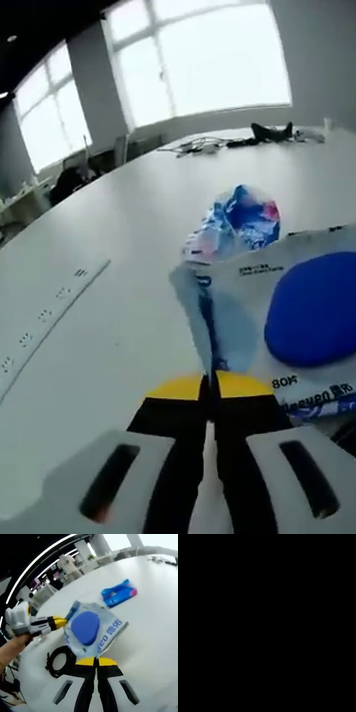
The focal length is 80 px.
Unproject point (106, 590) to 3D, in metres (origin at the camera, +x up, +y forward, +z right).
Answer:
(0.116, 0.255, 0.062)

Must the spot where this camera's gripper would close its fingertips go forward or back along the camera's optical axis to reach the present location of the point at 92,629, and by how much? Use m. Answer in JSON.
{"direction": "forward", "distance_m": 0.037}

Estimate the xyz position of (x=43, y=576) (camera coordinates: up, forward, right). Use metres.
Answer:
(3.196, 4.130, -3.273)

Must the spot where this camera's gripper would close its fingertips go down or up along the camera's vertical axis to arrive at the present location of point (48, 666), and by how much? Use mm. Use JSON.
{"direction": "down", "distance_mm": 88}

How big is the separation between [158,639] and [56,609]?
56.3 cm

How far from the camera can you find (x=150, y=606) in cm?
17.3

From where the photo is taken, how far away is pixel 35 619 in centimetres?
21.4

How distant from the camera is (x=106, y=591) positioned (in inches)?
10.03

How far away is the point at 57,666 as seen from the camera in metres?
0.207

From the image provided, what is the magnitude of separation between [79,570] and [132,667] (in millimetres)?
3000

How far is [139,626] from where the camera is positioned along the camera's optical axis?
0.534 feet

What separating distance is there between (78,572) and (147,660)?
275.1cm

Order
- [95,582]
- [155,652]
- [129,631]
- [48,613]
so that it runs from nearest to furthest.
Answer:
[155,652], [129,631], [95,582], [48,613]

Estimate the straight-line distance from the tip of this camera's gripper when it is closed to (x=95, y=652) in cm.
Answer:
1.1

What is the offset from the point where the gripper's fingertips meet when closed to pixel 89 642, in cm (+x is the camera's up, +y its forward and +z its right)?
(1.7, 2.5, -1.9)

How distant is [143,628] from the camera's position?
0.497 ft

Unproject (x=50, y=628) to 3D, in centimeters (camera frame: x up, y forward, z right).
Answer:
(-1.7, 21.6, -11.4)

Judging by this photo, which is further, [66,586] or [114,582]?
[66,586]

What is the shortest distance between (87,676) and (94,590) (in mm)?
402

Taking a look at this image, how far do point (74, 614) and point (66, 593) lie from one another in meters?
0.474

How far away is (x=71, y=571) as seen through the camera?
2.069 metres

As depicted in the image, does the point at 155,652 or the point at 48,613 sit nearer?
the point at 155,652

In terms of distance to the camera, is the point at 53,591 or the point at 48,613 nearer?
the point at 48,613

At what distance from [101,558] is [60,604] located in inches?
117.29

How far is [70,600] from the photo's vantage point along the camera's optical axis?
480 mm

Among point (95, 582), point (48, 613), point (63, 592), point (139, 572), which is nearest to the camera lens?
point (139, 572)

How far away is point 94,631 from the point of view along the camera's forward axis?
6.13 inches
